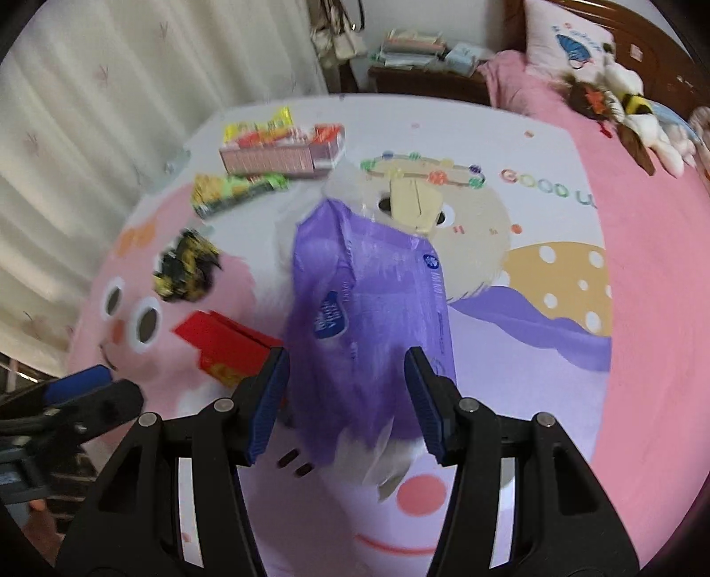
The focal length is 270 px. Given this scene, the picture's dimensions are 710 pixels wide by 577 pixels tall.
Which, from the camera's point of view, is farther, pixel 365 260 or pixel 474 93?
pixel 474 93

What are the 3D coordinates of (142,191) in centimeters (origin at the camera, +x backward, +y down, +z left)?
(-42.0, -17.6, 42.2)

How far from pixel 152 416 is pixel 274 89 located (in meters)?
0.90

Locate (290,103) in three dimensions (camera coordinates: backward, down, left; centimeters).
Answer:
(-40.7, -31.1, 10.2)

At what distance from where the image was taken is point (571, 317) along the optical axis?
165mm

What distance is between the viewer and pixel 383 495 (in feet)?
0.46

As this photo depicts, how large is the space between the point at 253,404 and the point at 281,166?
25.3 cm

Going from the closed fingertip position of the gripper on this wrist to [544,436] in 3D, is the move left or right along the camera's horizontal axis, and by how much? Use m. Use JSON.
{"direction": "right", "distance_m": 0.056}

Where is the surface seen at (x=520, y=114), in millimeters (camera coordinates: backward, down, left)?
(-551, -460, -487)

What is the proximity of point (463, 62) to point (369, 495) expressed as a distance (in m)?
1.16

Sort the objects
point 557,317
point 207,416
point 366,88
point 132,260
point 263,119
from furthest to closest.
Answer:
1. point 366,88
2. point 263,119
3. point 132,260
4. point 557,317
5. point 207,416

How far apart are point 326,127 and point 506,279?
0.763 feet

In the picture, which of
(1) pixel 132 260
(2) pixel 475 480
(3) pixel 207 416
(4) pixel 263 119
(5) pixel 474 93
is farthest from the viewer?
(5) pixel 474 93

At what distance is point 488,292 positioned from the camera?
0.630 feet

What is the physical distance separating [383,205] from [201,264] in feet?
0.58

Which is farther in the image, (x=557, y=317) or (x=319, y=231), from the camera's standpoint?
(x=557, y=317)

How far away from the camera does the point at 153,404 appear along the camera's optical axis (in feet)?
0.67

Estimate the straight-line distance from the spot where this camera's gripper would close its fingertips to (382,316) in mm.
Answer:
24

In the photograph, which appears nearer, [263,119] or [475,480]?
[475,480]

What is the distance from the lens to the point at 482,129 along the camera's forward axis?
0.28 metres

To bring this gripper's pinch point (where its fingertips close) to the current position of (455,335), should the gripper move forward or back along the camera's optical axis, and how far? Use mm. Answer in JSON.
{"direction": "forward", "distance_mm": 54}

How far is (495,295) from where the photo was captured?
0.19 m

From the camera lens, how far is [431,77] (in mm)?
775

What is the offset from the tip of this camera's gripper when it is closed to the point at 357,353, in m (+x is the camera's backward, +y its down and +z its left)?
(0.009, -0.002, -0.003)

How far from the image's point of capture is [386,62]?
81.2 centimetres

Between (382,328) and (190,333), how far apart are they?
0.430 ft

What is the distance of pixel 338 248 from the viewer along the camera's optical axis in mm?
135
